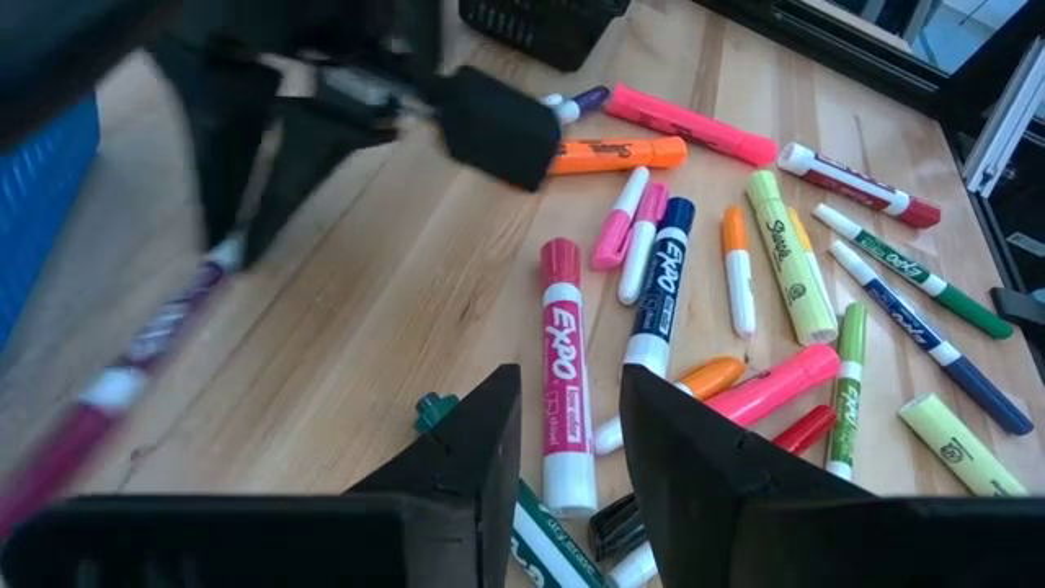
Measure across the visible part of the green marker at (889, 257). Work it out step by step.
Physical size ~ 13.6 cm
Endpoints: (815, 207), (1008, 336)
Size in pixels = sqrt((1008 - 815)**2 + (336 - 207)**2) = 232 px
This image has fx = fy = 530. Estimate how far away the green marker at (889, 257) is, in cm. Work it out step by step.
Distance from the camera = focal length * physical size / size in pixels = 530 * 13.6 / 232 = 31.1 cm
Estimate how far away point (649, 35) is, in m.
0.426
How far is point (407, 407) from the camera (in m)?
0.190
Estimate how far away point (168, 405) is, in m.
0.167
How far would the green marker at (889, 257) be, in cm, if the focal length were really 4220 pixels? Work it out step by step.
Distance from the camera = focal length * physical size / size in pixels = 4220 * 13.6 / 232 = 247.4 cm
